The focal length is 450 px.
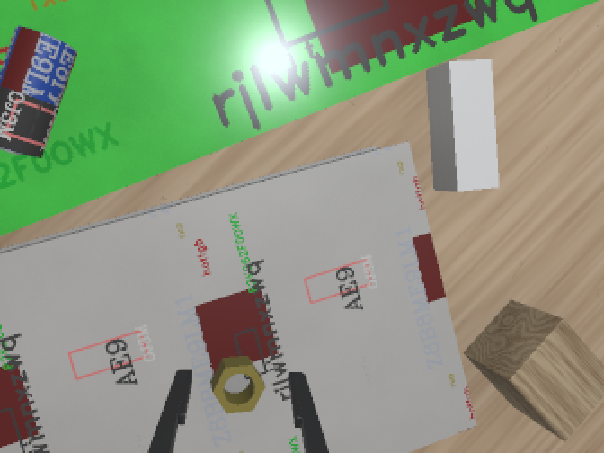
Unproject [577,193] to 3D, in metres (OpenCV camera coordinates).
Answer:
(0.154, -0.022, 0.285)

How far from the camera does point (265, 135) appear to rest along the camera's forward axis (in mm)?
226

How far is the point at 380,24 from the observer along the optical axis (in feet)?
0.769

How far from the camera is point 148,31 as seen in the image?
0.200 metres

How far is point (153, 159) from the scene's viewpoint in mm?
208

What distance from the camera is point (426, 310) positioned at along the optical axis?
226 mm

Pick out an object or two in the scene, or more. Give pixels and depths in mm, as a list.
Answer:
- block [462, 126]: 235 mm
- battery [27, 92]: 166 mm
- nut [239, 398]: 199 mm
- book [196, 302]: 193 mm

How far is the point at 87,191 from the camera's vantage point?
7.92 inches

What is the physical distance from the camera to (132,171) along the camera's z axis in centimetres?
20.6

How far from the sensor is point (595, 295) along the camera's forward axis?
0.970 feet
